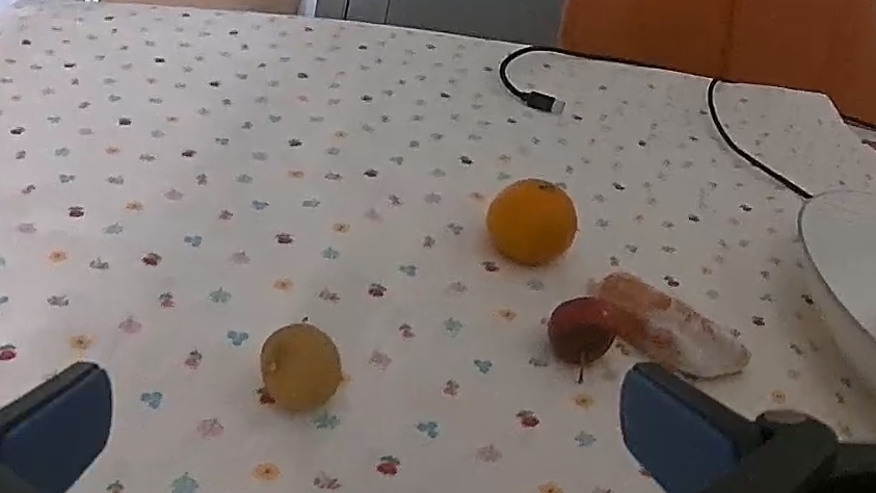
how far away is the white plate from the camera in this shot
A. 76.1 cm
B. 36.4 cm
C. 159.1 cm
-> B
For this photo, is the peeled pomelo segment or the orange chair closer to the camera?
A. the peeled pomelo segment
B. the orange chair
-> A
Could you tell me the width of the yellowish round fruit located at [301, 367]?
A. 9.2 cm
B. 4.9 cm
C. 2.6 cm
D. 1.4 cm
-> C
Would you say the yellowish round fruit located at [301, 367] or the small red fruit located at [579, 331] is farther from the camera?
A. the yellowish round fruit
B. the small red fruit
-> B
